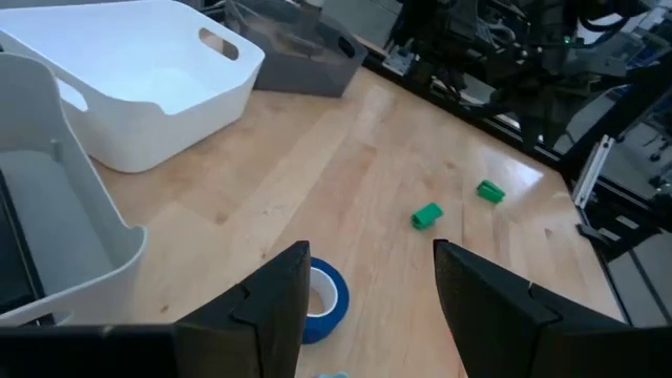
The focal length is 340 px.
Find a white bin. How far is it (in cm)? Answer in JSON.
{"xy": [154, 90], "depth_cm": 38.3}
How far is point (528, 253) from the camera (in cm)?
44.5
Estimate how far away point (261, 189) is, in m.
0.344
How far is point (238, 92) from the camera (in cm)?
36.6
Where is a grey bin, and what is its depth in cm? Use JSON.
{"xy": [313, 69], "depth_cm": 48.9}
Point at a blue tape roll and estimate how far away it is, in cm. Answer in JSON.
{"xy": [322, 321], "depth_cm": 23.9}
